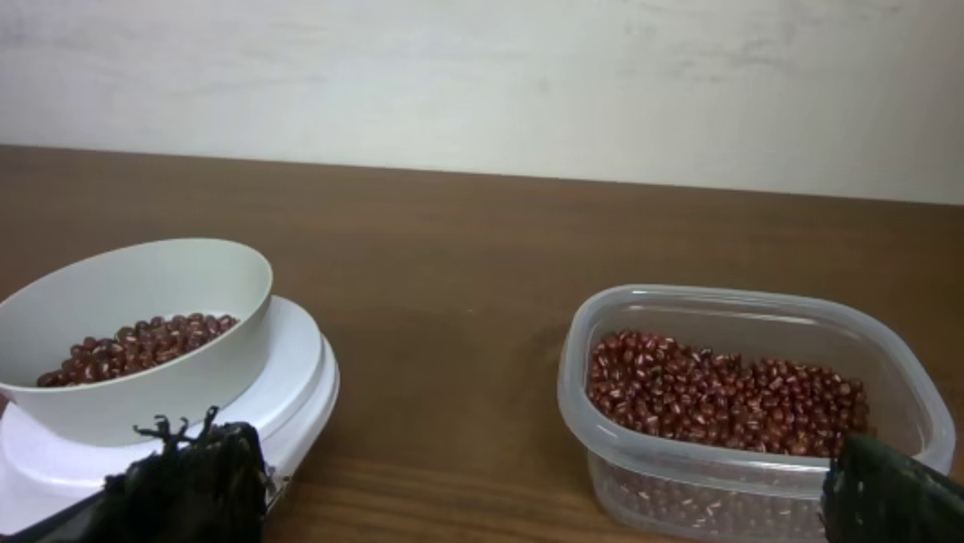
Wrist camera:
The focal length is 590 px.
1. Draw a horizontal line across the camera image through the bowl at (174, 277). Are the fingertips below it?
yes
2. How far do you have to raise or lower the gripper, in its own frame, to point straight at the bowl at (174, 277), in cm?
8.1 down
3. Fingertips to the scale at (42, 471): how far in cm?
27.8
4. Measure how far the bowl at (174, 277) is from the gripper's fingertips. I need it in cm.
31.4
